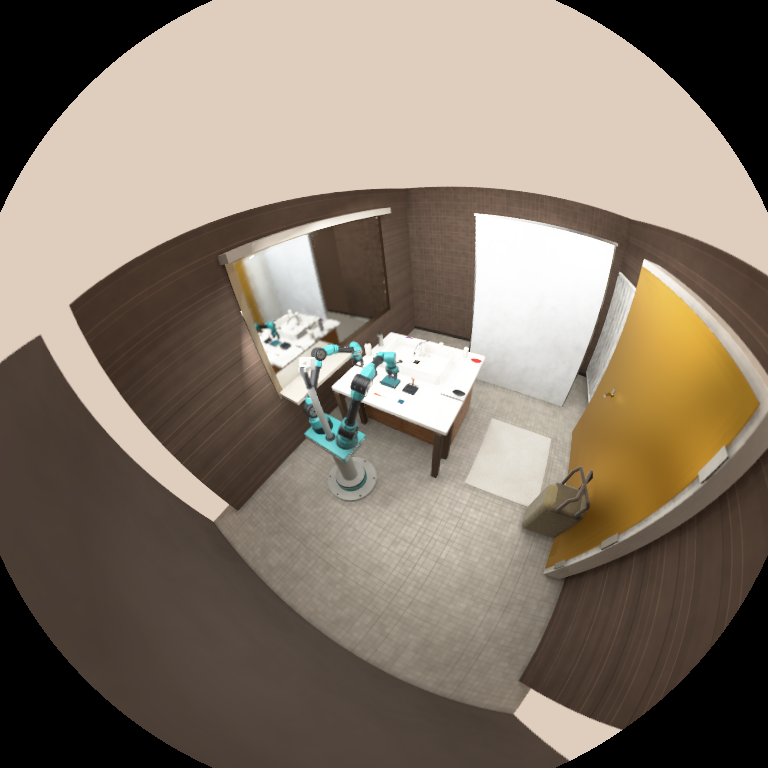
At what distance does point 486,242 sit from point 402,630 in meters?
3.846

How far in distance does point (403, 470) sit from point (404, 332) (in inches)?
106.06

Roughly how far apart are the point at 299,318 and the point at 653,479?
3106mm

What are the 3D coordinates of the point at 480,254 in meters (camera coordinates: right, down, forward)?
(1.084, -1.455, 2.450)

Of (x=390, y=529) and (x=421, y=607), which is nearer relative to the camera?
(x=421, y=607)

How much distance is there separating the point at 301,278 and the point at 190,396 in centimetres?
152.9

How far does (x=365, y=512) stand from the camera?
232.0 centimetres

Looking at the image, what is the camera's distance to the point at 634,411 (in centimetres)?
115.5

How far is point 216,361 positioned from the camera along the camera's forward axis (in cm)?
181.4

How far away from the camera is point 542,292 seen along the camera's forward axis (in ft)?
7.529

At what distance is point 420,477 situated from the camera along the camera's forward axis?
255.9 cm

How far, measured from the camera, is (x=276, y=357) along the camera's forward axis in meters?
2.358

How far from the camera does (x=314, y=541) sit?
210.3 cm

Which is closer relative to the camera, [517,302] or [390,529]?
[390,529]

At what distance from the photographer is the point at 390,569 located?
185.5cm

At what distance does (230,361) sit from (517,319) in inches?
121.55

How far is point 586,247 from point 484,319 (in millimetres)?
1563

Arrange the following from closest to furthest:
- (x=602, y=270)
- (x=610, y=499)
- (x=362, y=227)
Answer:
(x=610, y=499) → (x=602, y=270) → (x=362, y=227)

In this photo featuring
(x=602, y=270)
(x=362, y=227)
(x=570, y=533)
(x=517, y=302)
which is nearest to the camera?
(x=570, y=533)

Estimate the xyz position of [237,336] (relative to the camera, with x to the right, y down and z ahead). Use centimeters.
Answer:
(-127.5, -41.3, 192.7)

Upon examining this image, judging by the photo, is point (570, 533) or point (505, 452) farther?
point (505, 452)

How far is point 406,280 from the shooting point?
4.065m

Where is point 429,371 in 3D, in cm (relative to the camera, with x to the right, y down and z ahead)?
(46.2, -12.7, 254.3)
